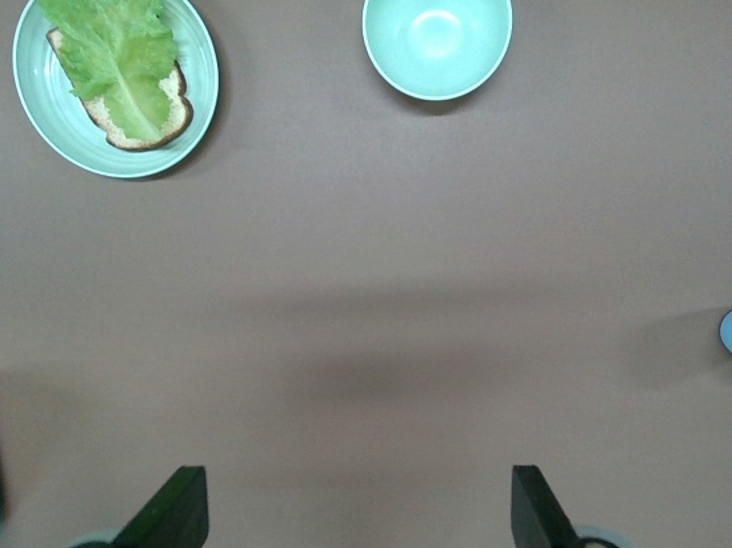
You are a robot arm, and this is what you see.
Query: the depth at the point at (34, 228)? I need it in centimeters. Round it. Digits only.
Result: 57
Query: What's the 3D distance the point at (216, 435) to the point at (715, 222)? I need it in centimeters. Round it. Digits only.
Result: 60
Query: What depth would a depth sensor at the camera report for the point at (72, 84)? I need it in centimeters. Round it. Digits only.
Result: 52
Query: I want to know how far the point at (223, 360) is from the camera. I need it in centimeters. Round it. Digits only.
Result: 58
